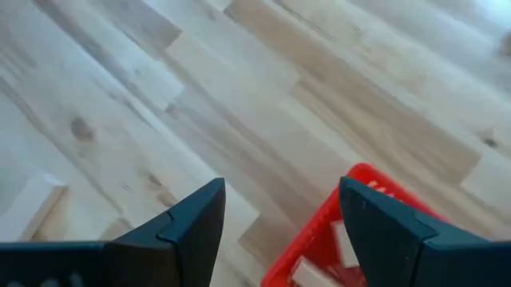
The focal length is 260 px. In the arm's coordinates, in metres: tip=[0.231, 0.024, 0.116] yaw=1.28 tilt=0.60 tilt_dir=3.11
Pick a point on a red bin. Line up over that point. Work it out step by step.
Red bin: at (323, 233)
Where the gripper would land: (297, 194)
Gap right in the picture ~ 0.020 m
Gap up in the picture ~ -0.029 m
Picture right, in the arm's axes = (cos(yaw), sin(yaw)) = (cos(1.28), sin(1.28)) = (0.287, 0.958)
Picture up, in the arm's axes = (-sin(yaw), cos(yaw)) = (-0.958, 0.287)
Move = gap right * picture right + gap up * picture up = 0.020 * (0.287, 0.958) + (-0.029) * (-0.958, 0.287) = (0.034, 0.011) m
Goal = tip + move = (0.231, 0.024) + (0.034, 0.011) = (0.265, 0.035) m
Length of the move = sqrt(0.034**2 + 0.011**2) = 0.036 m
Lined up already (within 0.02 m)? 0.036 >= 0.02, so no
